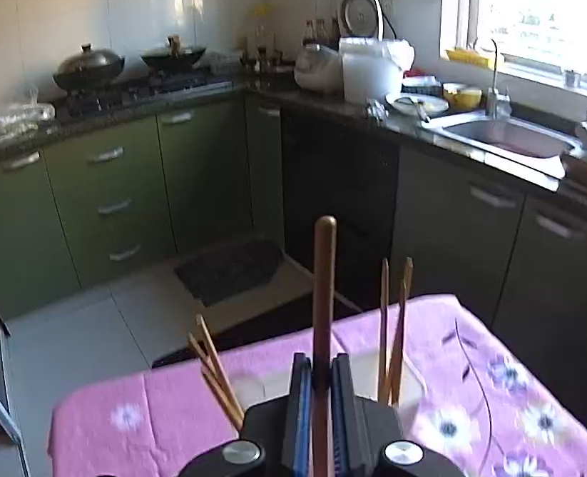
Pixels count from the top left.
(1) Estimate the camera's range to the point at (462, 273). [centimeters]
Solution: 112.7 cm.
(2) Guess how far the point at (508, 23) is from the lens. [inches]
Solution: 55.0 in.
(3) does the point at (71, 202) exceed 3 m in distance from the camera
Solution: No.
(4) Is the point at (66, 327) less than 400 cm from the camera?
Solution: Yes.
